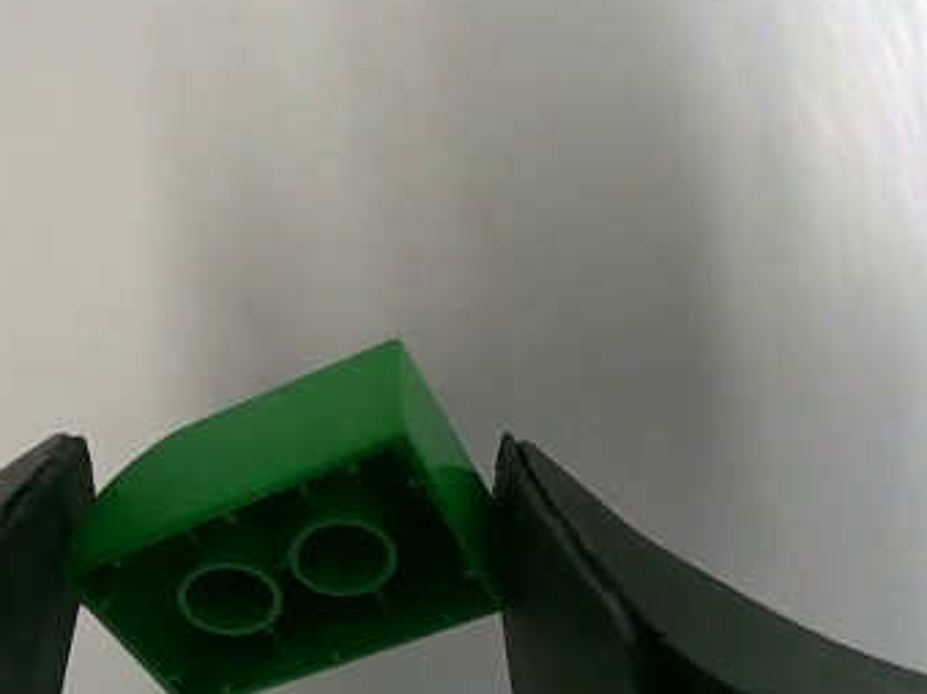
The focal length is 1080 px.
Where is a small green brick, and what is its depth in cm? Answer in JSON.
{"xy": [299, 534], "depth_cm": 12.4}
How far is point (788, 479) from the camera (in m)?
0.207
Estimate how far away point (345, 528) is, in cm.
13.3
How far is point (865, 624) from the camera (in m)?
0.207
